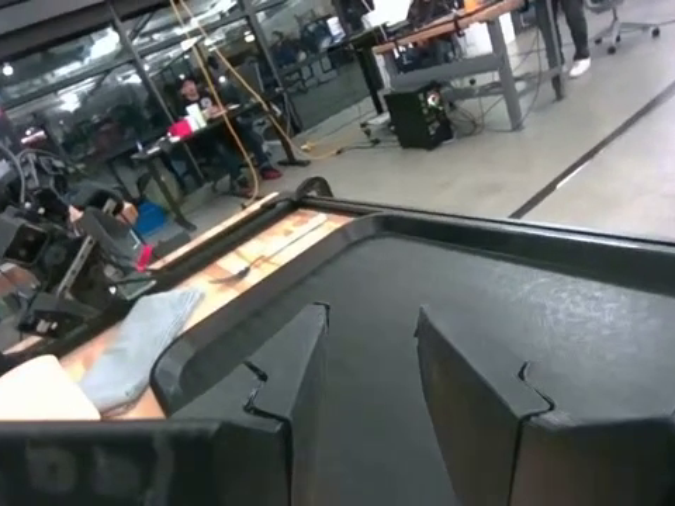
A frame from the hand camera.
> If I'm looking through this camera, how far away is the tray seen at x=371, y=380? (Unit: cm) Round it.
37 cm
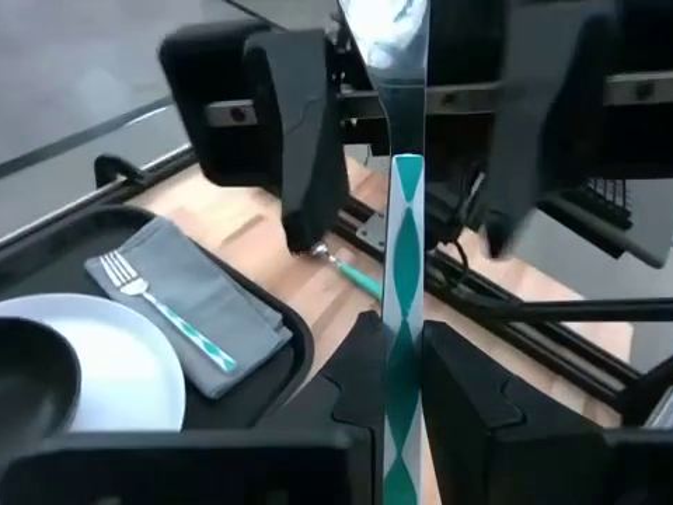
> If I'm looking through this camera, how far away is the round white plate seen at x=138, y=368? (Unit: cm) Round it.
49 cm
